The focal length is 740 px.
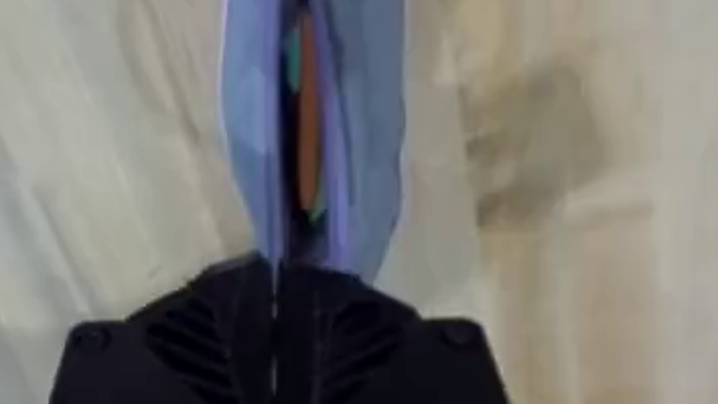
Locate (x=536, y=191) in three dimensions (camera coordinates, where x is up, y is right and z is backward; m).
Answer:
(0.005, 0.091, -0.401)

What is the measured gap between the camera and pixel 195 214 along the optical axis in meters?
0.393

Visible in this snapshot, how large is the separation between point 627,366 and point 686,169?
12.8cm

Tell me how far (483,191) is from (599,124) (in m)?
0.064

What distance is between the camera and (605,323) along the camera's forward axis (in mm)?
444

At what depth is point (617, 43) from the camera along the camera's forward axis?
369 mm

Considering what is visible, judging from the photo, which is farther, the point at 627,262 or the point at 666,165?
the point at 627,262

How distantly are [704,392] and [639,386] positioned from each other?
0.130ft

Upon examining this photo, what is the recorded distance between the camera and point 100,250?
399mm

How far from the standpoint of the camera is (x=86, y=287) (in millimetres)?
410

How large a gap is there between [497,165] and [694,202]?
10.6 centimetres

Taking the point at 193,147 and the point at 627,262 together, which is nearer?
the point at 193,147

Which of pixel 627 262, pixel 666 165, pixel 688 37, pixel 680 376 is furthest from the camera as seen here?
pixel 680 376

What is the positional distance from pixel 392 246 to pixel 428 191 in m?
0.038

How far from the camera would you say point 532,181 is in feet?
1.308

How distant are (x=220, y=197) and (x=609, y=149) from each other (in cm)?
20.0

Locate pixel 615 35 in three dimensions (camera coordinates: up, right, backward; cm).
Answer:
(7.8, 11.8, -36.7)

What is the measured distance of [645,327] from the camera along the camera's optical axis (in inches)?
17.58

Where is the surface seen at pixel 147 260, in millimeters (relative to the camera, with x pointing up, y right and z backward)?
(-33, -119, -405)

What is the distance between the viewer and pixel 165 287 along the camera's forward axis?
1.356ft

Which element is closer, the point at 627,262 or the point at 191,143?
the point at 191,143

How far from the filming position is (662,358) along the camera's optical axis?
0.458 metres

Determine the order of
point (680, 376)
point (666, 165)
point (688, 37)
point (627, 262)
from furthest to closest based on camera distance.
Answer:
1. point (680, 376)
2. point (627, 262)
3. point (666, 165)
4. point (688, 37)
